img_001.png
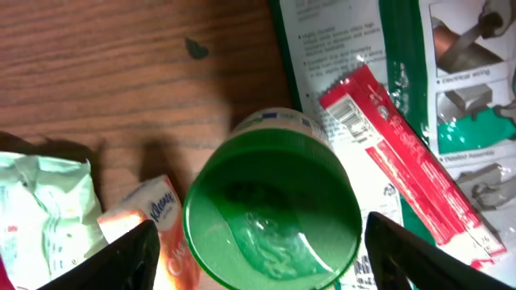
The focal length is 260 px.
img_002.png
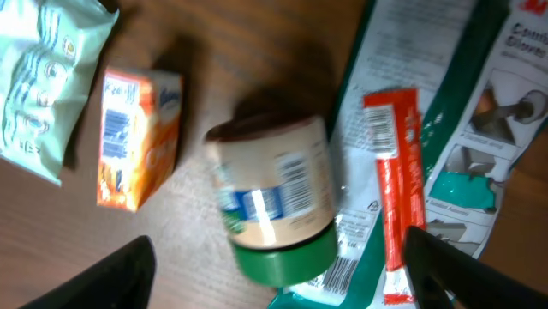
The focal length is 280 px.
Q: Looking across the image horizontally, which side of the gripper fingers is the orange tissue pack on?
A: left
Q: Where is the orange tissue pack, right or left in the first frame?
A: left
